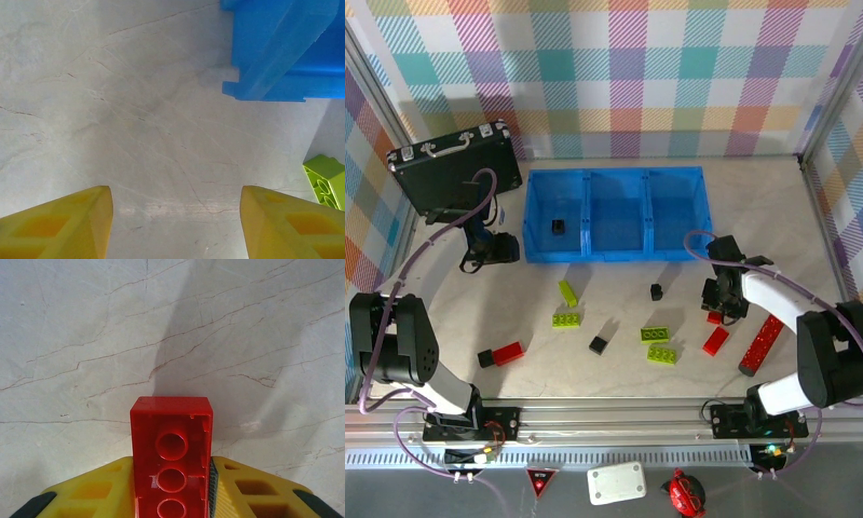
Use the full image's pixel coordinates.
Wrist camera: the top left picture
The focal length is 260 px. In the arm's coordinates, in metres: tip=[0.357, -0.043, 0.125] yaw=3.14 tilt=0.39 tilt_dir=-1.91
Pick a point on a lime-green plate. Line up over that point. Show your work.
Lime-green plate: at (332, 184)
Spot straight below the gripper: (156, 137)
Gap right in the picture ≈ 0.125 m
Gap up in the picture ≈ -0.033 m
Picture right, in the arm's axes = (cos(yaw), sin(yaw)) = (cos(3.14), sin(3.14)) = (-1.000, 0.002)
Picture up, in the arm's axes = (-sin(yaw), cos(yaw)) = (-0.002, -1.000)
Move = gap right × picture right + gap up × picture up = 0.125 × (-1.000, 0.002) + (-0.033) × (-0.002, -1.000) = (-0.125, 0.033) m
New position = tip + move = (0.357, -0.043) + (-0.125, 0.033) = (0.232, -0.010) m
Distance to move = √((-0.125)² + 0.033²) = 0.129 m
Lined up before moving (within 0.02 m)? 0.129 ≥ 0.02, so no
